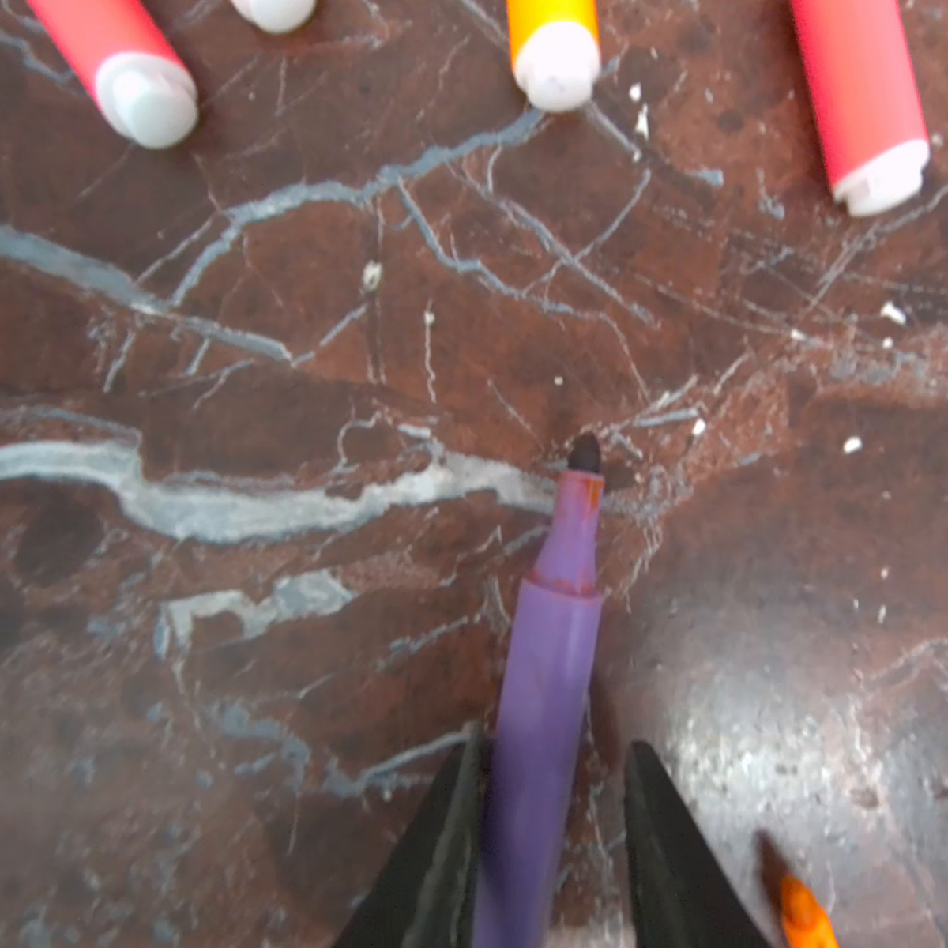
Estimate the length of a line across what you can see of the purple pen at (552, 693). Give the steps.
True size ≈ 1.4 cm
Edge pixels: (503, 686), (585, 699)
Size in the image = sqrt((585 - 503)^2 + (699 - 686)^2) = 83 px
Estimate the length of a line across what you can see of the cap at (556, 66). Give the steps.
True size ≈ 1.5 cm
Edge pixels: (514, 66), (600, 66)
Size in the image = 600 - 514 = 86 px
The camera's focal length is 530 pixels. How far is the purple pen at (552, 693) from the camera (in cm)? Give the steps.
Distance = focal length * true size / size in the image = 530 * 1.4 / 83 = 8.9 cm
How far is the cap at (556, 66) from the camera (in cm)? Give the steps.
Distance = focal length * true size / size in the image = 530 * 1.5 / 86 = 9.2 cm
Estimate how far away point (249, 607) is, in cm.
10.0
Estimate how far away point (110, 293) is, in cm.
9.9
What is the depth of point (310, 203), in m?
0.101
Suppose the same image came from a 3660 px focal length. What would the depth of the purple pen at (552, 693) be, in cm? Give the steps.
Distance = focal length * true size / size in the image = 3660 * 1.4 / 83 = 61.7 cm
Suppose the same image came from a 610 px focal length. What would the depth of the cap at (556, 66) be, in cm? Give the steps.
Distance = focal length * true size / size in the image = 610 * 1.5 / 86 = 10.6 cm
